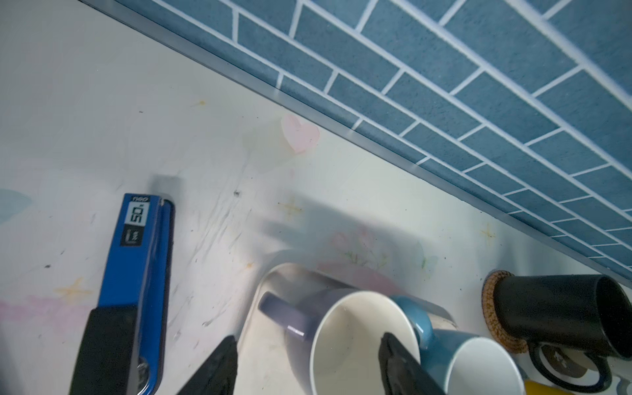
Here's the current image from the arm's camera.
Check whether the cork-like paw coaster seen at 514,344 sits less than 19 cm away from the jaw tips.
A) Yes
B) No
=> B)
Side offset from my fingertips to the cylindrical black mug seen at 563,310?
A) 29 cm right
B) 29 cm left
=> A)
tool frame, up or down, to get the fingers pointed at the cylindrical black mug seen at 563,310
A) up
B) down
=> B)
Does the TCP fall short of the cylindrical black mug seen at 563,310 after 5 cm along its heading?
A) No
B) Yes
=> B)
